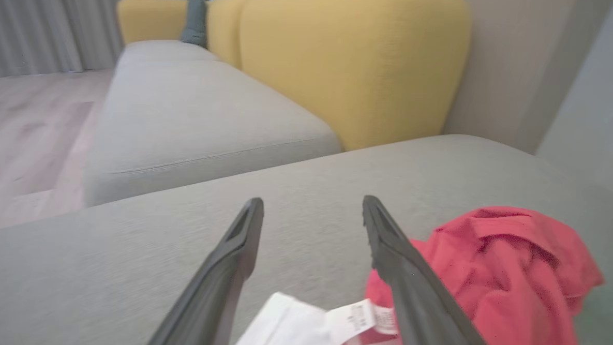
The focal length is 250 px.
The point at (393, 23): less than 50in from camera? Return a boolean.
True
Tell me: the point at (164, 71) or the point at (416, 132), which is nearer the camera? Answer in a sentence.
Between the point at (164, 71) and the point at (416, 132), the one that comes first in depth is the point at (416, 132).
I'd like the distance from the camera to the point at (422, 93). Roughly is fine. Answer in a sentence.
By my estimate, the point at (422, 93) is 25in from the camera.
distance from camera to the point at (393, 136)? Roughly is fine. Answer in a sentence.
In this image, the depth of the point at (393, 136) is roughly 26in.
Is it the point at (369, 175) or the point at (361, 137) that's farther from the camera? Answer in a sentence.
Comparing how far the point at (369, 175) and the point at (361, 137) are from the camera, the farther is the point at (361, 137).
